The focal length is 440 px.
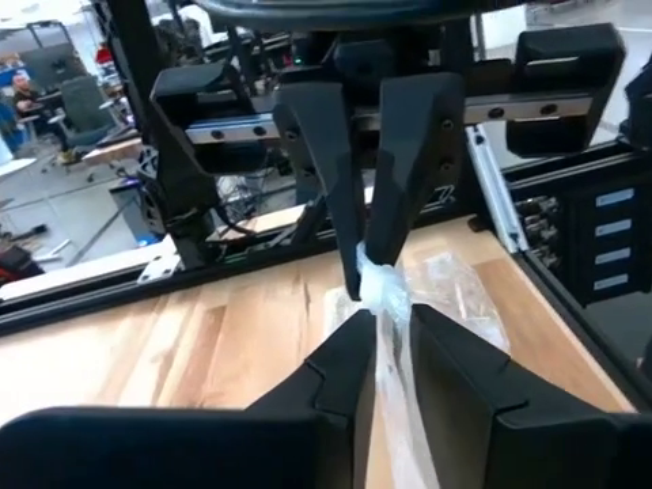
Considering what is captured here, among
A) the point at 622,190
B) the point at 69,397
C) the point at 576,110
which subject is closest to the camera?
the point at 576,110

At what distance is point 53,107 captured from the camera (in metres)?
4.15

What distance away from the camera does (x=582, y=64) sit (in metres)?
0.15

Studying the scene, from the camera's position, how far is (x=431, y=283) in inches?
17.53

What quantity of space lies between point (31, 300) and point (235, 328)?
1.224 feet

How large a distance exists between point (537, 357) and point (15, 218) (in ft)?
15.63

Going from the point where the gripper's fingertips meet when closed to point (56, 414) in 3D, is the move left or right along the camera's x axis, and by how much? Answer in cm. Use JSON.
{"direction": "left", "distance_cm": 3.7}

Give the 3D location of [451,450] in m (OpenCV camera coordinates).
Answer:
(0.022, 0.035, 0.074)

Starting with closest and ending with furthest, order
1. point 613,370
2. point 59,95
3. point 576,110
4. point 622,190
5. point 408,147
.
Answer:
point 408,147 → point 576,110 → point 613,370 → point 622,190 → point 59,95

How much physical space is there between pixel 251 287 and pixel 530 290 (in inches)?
12.53

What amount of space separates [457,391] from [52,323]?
26.47 inches

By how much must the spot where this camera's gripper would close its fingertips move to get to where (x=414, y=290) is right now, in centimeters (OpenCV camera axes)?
(7.5, 2.7, 33.8)

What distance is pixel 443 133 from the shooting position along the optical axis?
0.16 m

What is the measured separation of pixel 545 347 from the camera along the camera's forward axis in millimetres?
333

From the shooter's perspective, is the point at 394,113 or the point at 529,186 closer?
the point at 394,113

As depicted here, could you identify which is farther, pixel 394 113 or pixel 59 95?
pixel 59 95

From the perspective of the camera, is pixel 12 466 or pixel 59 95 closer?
pixel 12 466

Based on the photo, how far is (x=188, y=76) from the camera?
0.19 m

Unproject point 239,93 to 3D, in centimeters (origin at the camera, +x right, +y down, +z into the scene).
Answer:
(-3.8, -6.6, 19.6)

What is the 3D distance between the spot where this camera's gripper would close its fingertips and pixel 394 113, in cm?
7.9

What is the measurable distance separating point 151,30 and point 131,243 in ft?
9.65

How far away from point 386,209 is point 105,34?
0.43 meters

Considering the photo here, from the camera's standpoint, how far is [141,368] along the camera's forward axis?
1.520 ft

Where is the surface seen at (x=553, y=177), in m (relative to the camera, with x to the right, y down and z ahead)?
(0.285, -0.084, 0.534)

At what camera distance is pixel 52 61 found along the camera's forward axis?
4.12 meters

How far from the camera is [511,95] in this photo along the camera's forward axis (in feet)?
0.57

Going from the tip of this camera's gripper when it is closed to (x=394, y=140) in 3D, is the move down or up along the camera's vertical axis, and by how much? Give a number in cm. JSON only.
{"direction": "up", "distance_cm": 5.6}
